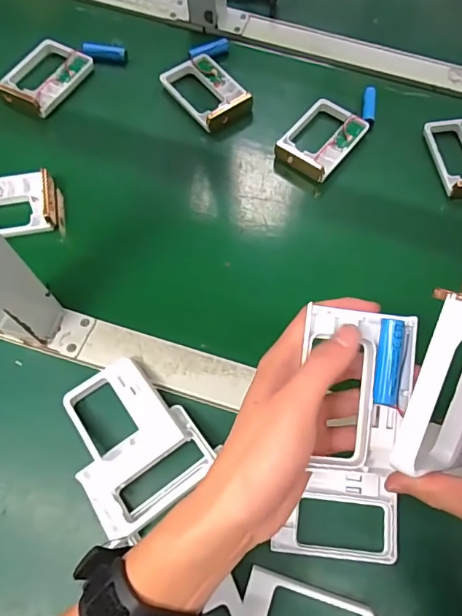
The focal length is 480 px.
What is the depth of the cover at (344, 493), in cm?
37.4
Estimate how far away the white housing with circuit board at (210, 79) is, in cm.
55.2
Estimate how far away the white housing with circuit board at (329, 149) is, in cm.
53.2
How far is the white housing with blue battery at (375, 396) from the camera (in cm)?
28.3
